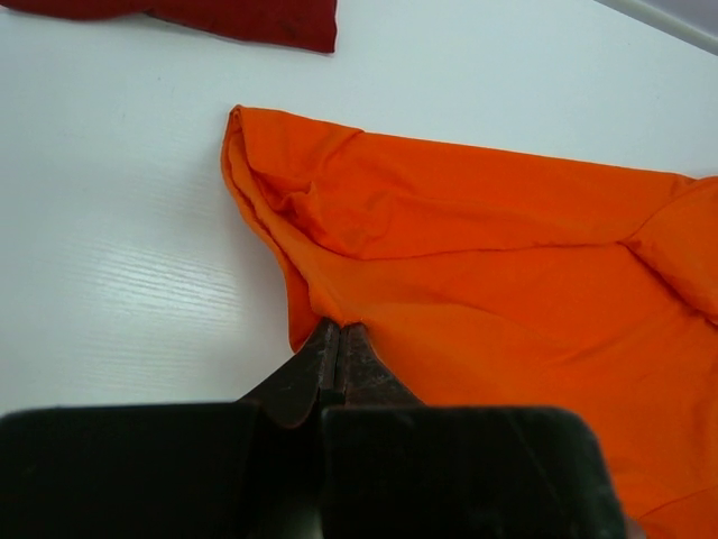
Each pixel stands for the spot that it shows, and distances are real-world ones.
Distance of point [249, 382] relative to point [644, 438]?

approx. 34.4 centimeters

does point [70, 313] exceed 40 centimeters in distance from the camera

no

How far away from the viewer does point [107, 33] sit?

approx. 32.8 centimeters

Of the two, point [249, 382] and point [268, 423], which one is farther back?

point [249, 382]

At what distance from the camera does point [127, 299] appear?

approx. 31.1 centimeters

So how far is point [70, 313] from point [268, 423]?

approx. 32.1 centimeters

